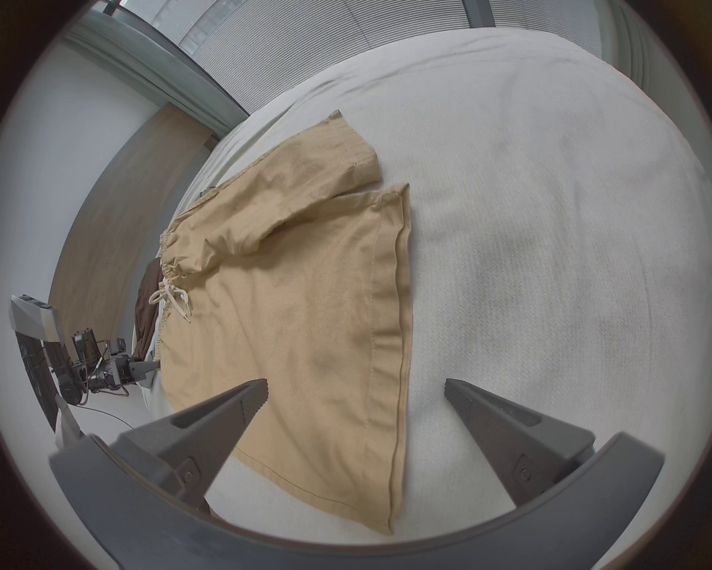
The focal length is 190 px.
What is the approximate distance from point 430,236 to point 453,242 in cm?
1.6

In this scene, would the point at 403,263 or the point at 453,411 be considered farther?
the point at 403,263

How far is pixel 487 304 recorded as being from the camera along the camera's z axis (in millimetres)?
94

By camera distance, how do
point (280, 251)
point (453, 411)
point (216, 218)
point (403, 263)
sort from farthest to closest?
point (216, 218), point (280, 251), point (403, 263), point (453, 411)

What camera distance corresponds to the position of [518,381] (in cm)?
7.4

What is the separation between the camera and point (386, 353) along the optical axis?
0.114 metres

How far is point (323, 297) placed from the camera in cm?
15.1

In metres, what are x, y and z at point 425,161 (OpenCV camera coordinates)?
(0.061, -0.109, 0.145)

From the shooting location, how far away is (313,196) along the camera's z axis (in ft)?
0.508

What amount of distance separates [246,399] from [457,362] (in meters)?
0.106

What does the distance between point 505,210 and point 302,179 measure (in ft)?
0.673

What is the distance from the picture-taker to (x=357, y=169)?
0.149m

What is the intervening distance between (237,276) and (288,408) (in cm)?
17.0

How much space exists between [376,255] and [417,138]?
0.141 m

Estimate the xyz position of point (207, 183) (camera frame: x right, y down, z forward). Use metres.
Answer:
(-0.528, -0.367, 0.531)

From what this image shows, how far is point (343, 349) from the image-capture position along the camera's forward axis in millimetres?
129

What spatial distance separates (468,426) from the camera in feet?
0.216

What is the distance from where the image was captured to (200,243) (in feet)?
0.935

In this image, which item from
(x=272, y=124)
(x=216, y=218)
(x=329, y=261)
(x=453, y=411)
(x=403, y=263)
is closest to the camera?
(x=453, y=411)

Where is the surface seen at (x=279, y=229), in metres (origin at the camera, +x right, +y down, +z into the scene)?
(-0.079, -0.059, 0.189)

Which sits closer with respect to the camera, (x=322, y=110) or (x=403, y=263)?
(x=403, y=263)

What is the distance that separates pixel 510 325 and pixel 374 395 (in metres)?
0.088

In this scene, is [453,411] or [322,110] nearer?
[453,411]
